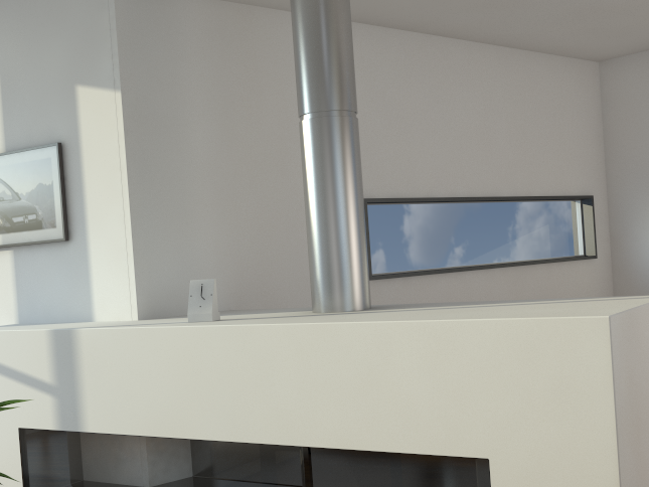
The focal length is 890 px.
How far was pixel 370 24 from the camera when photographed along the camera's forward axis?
4.53 m

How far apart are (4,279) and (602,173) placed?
3.77m

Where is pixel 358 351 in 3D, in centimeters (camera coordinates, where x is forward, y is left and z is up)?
(267, -10, -33)

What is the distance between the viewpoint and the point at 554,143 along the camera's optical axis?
217 inches

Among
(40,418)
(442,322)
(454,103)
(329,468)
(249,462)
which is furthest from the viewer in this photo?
(454,103)

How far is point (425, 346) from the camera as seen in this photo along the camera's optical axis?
254 centimetres

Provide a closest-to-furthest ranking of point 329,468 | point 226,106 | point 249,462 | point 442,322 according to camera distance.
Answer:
1. point 442,322
2. point 329,468
3. point 249,462
4. point 226,106

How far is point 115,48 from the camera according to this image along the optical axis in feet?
11.9

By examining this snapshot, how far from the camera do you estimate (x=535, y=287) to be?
5306 millimetres

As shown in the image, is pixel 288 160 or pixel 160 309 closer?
pixel 160 309

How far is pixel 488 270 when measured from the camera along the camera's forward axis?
5034 millimetres

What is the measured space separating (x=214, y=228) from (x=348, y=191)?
2.84 feet

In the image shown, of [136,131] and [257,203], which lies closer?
[136,131]

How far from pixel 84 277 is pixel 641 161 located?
11.9 ft

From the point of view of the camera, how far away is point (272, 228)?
4063mm

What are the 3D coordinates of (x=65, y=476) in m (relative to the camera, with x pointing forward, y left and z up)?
(3.43, 0.99, -0.90)

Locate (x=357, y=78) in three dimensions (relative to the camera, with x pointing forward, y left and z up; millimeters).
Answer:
(4458, -166, 816)

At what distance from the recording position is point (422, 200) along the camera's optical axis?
4697mm

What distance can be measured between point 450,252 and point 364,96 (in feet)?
3.44

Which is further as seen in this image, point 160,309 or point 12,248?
point 12,248

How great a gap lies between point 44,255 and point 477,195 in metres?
2.37

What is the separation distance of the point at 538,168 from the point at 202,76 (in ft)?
7.82

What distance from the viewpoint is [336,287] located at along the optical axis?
320 cm
